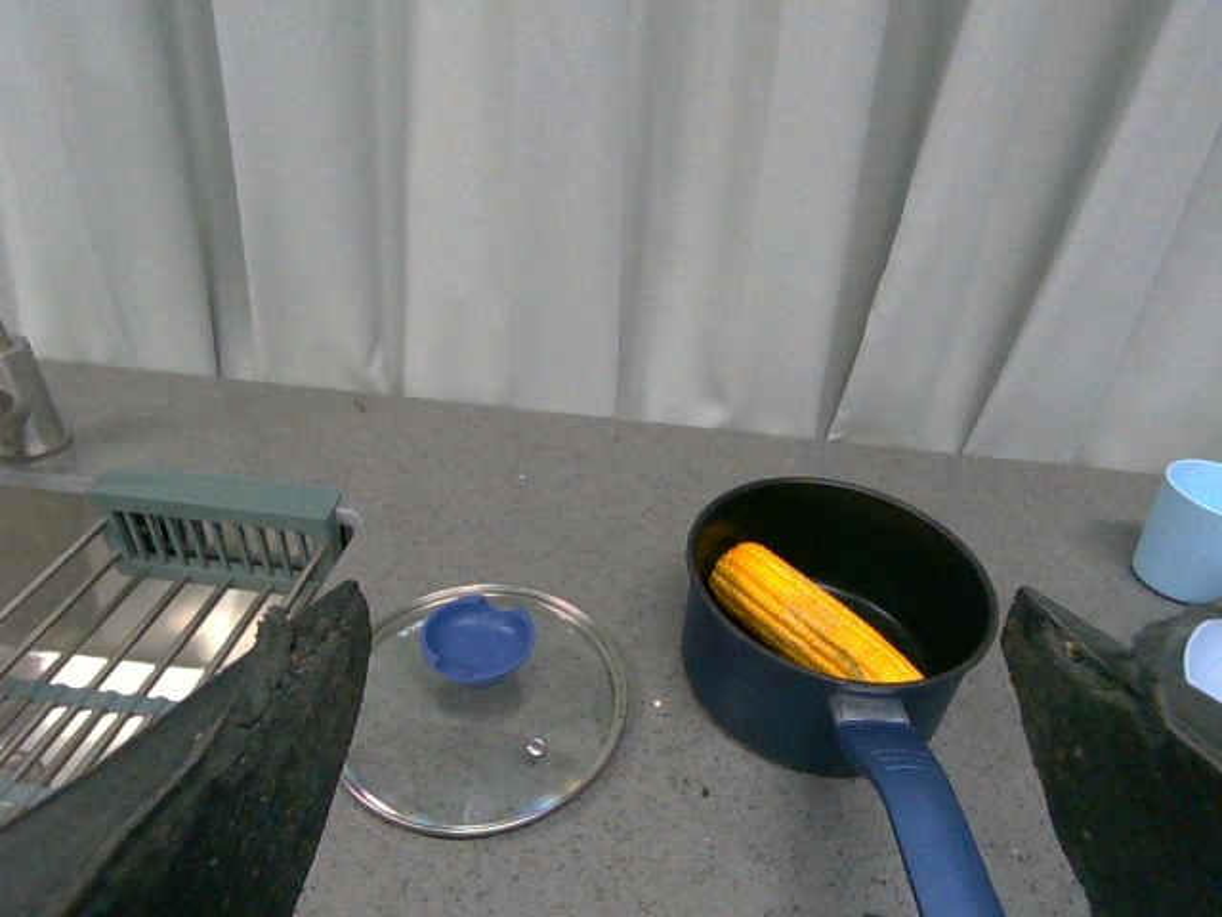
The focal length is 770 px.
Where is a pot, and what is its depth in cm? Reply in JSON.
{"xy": [875, 553], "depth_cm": 49.9}
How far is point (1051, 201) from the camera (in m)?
0.584
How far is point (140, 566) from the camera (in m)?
0.621
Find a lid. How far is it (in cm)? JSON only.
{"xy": [493, 711], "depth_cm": 42.9}
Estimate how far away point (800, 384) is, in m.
0.675
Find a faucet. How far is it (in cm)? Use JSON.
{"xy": [31, 428], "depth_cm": 61.3}
